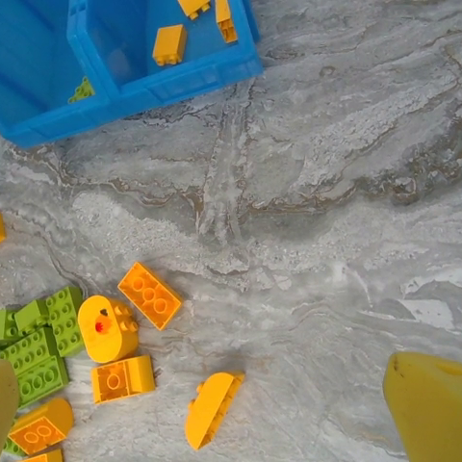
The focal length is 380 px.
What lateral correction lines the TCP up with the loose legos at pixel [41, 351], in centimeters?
15.6 cm to the left.
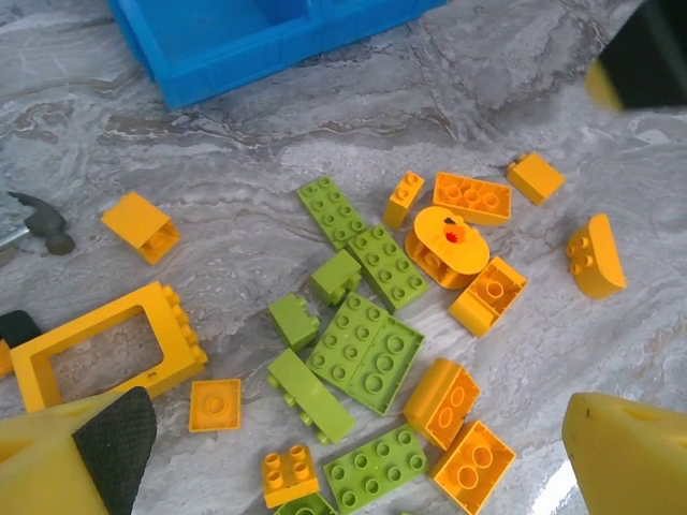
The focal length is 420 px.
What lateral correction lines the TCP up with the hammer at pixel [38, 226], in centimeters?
23.7 cm to the left.
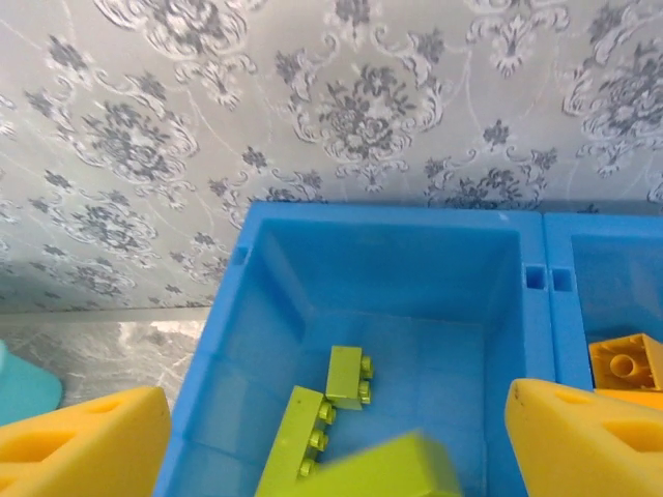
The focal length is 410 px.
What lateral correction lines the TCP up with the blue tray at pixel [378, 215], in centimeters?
2.3 cm to the right.
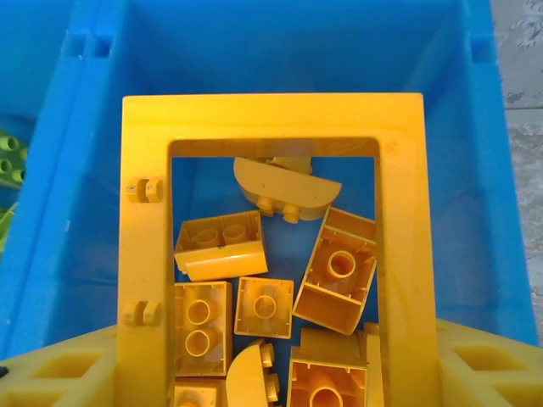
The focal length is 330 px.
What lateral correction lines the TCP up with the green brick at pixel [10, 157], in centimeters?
17.4 cm to the left.
